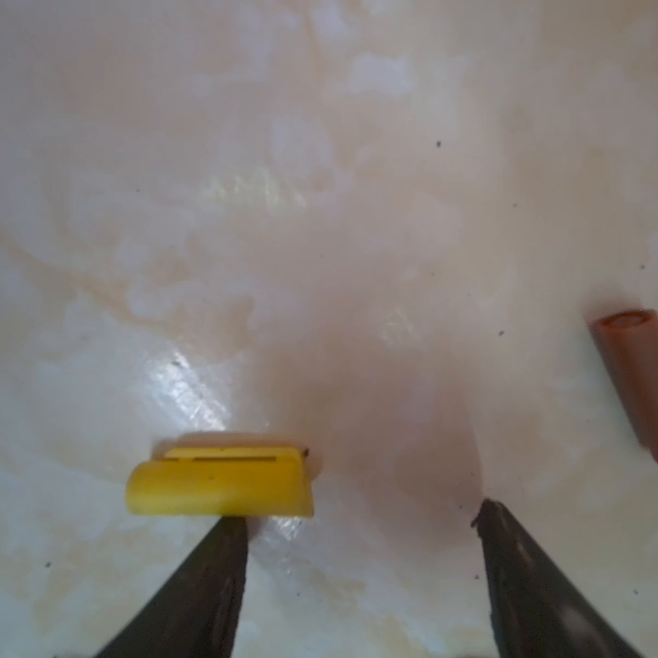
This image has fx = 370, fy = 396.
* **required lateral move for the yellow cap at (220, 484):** Left.
